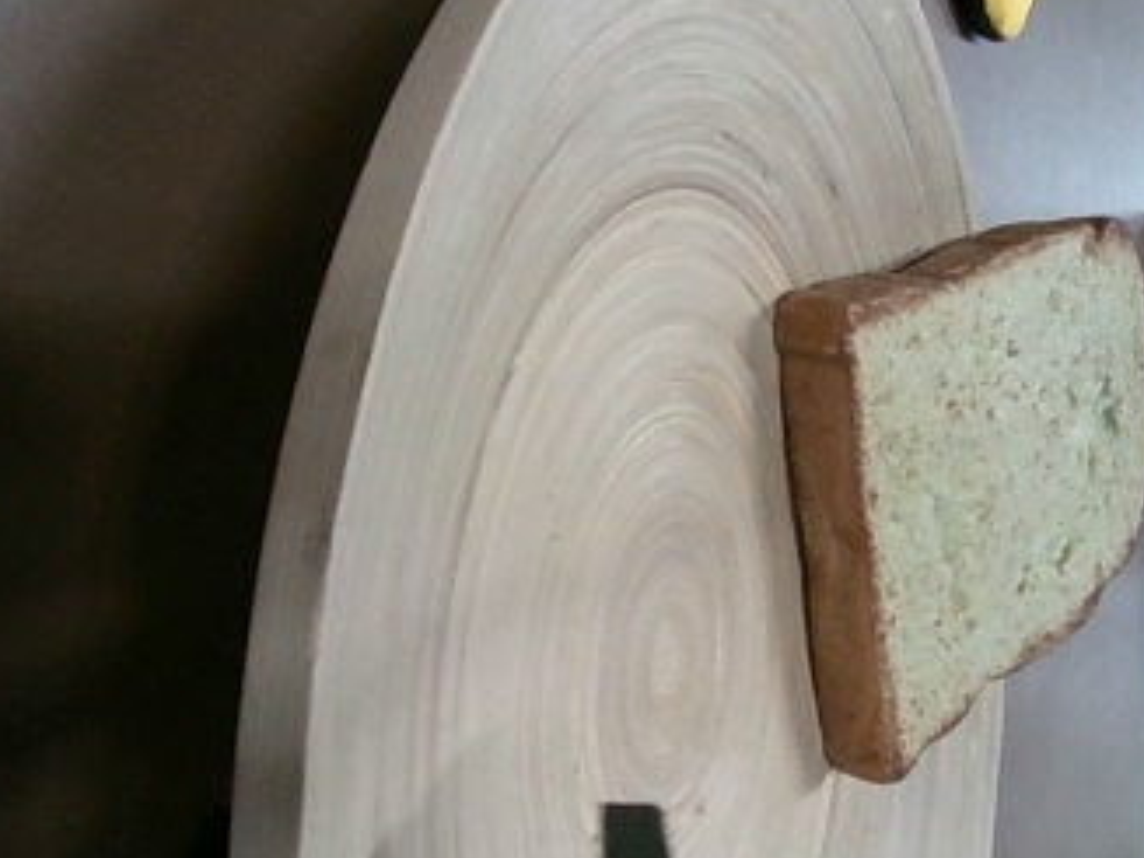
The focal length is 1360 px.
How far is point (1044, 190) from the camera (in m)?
0.69
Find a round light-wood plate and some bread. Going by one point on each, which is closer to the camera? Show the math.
Round light-wood plate: pixel (673, 106), depth ≈ 23.7 cm
Bread: pixel (970, 386), depth ≈ 32.2 cm
Comparison: 23.7 < 32.2
Closer: round light-wood plate
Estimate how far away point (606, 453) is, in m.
0.24
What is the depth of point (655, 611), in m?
0.26
